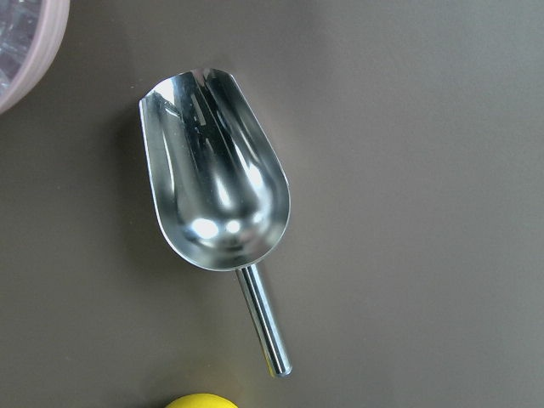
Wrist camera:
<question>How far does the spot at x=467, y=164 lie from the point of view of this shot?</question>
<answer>33.0 cm.</answer>
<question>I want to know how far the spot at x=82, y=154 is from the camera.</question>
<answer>30.5 cm.</answer>
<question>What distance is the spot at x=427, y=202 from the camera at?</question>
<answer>33.7 cm.</answer>
